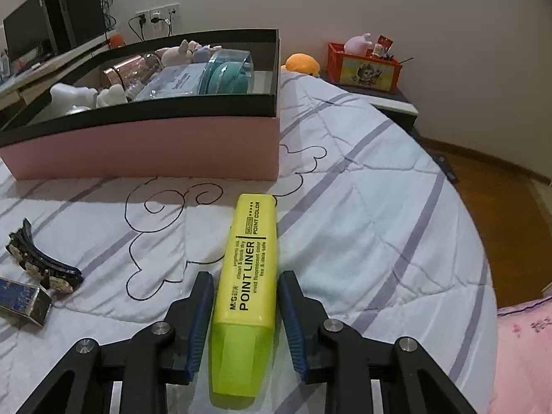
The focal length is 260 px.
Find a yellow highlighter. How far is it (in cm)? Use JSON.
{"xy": [245, 305], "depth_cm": 9.7}
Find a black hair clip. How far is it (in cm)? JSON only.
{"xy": [56, 275], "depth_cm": 11.5}
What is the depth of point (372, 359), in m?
0.06
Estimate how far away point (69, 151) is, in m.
0.16
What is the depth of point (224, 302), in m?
0.10
